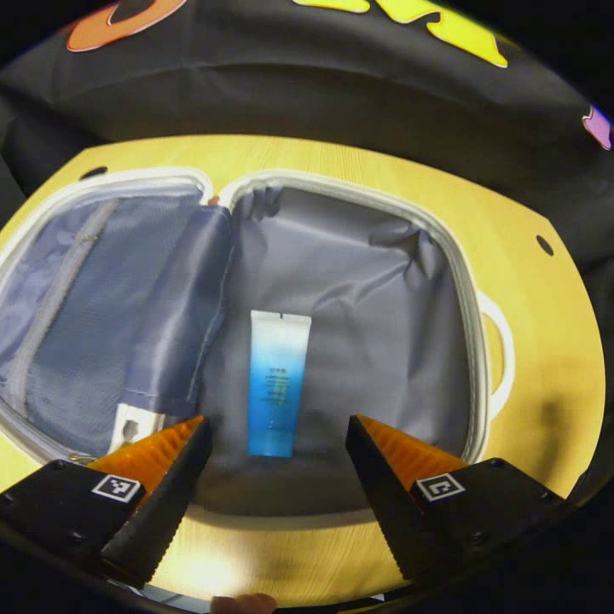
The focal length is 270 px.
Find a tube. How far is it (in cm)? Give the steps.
Location: (280, 329)
Edges: (249, 382), (301, 385)
Span in the image = √((301 − 249)² + (385 − 382)²) = 52 px
Physical span ≈ 3.4 cm
Distance = focal length × physical span ÷ span in the image = 270 × 3.4 ÷ 52 = 17.7 cm
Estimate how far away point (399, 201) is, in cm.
20.7
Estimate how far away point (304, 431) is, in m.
0.172
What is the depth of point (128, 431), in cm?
10.9
